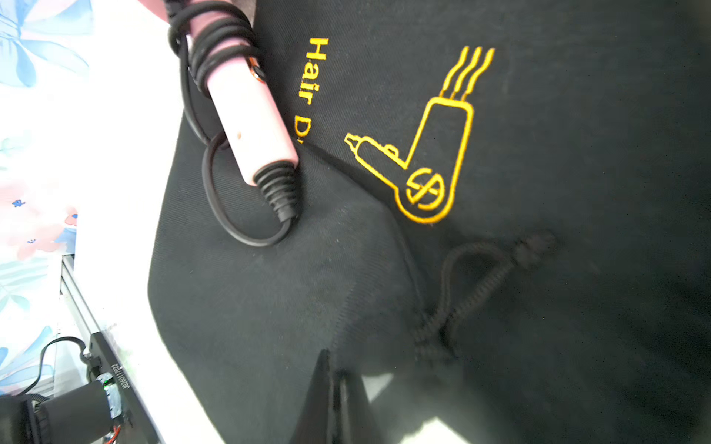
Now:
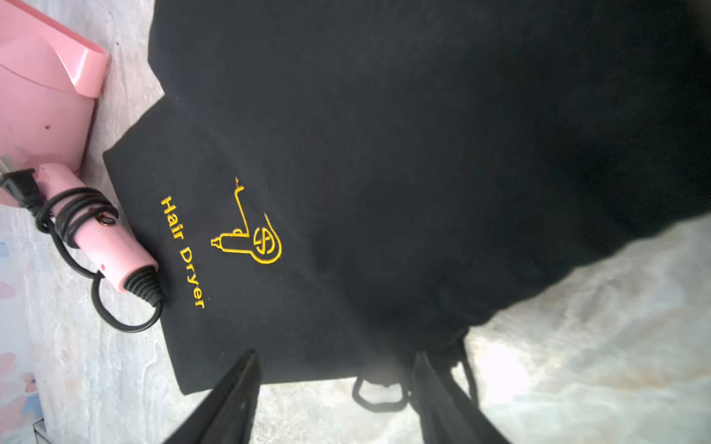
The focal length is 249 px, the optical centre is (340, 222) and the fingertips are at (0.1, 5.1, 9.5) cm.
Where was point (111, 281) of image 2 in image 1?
[240, 161]
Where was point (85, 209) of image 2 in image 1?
[234, 40]
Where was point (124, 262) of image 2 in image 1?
[266, 144]
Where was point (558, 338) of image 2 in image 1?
out of view
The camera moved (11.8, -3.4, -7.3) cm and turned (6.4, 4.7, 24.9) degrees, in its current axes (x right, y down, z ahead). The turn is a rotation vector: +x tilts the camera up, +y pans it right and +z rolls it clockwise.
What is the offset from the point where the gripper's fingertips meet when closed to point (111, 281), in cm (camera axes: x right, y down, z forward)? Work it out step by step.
In image 1: (240, 161)
Lens distortion: small
Corrected for the turn = (240, 161) rotated by (-6.4, -4.7, -24.9) degrees = (206, 240)
Shift in x = 206 − 111 = 95 px
Pixels from centre = 206 − 340 = -134 px
Depth = (focal length × move right − pixels from centre × move ahead) / shift = (249 × 11.8 − (-134) × (-7.3)) / 95 = (2938.2 − 978.2) / 95 = 1960 / 95 = 20.6 cm
Right of the camera ≈ -18.9 cm
Down from the camera ≈ 4.6 cm
From the fingertips = (right, down, depth) − fingertips = (-18.9, 4.6, 20.6) − (0.1, 5.1, 9.5) = (-19.0, -0.5, 11.1) cm
Between the fingers? no
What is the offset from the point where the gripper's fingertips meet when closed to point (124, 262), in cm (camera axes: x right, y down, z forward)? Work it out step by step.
In image 1: (266, 144)
Lens distortion: small
Corrected for the turn = (266, 144) rotated by (-6.4, -4.7, -24.9) degrees = (225, 214)
Shift in x = 225 − 124 = 101 px
Pixels from centre = 225 − 340 = -115 px
Depth = (focal length × move right − pixels from centre × move ahead) / shift = (249 × 11.8 − (-115) × (-7.3)) / 101 = (2938.2 − 839.5) / 101 = 2098.7 / 101 = 20.8 cm
Right of the camera ≈ -18.0 cm
Down from the camera ≈ 3.1 cm
From the fingertips = (right, down, depth) − fingertips = (-18.0, 3.1, 20.8) − (0.1, 5.1, 9.5) = (-18.1, -2.0, 11.3) cm
Between the fingers? no
